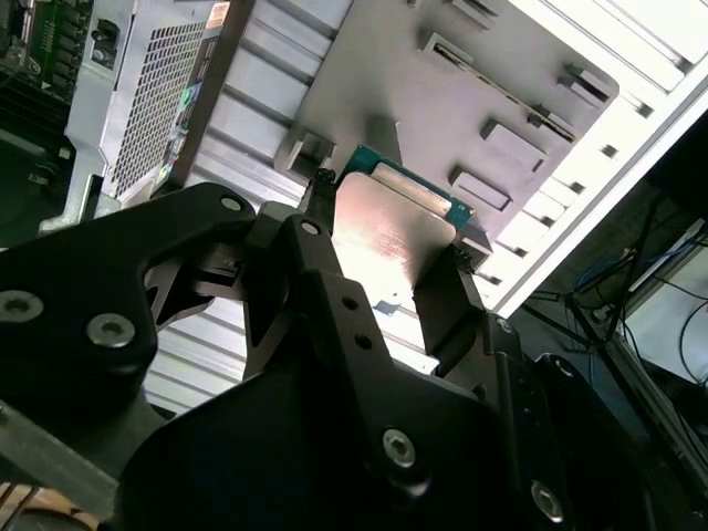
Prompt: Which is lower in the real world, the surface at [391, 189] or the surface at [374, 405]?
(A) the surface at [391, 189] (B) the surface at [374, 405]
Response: (A)

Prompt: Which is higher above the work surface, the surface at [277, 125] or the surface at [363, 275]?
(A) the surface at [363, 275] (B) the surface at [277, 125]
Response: (A)

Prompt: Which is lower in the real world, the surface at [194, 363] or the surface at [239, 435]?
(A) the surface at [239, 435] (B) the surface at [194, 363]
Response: (B)

